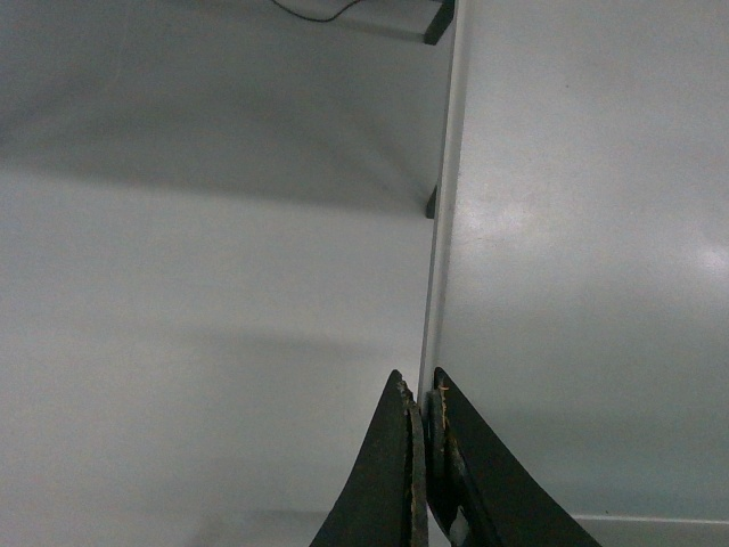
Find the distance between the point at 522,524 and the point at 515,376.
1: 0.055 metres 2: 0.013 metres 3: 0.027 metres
1
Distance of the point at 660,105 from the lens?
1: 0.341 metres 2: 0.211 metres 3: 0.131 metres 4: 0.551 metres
3
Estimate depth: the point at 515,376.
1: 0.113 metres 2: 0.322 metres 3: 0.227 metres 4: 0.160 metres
1
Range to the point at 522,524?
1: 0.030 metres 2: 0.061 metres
2
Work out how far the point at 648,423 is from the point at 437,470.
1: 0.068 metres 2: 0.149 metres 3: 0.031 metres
1
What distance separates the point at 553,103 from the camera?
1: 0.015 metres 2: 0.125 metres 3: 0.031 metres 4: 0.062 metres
2
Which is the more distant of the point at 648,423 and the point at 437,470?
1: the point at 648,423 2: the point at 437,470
1
